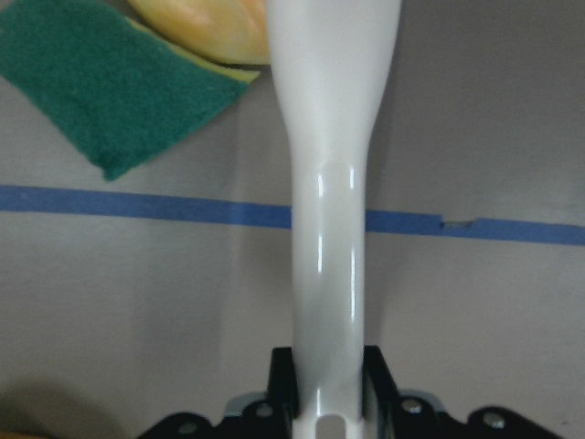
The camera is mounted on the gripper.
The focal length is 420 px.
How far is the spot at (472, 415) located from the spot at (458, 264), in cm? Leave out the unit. 10
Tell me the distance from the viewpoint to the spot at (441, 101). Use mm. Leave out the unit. 175
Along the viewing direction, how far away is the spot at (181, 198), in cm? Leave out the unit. 17
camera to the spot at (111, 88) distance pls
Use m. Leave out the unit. 0.15
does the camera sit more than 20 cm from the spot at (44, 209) no
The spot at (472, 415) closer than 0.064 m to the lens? no
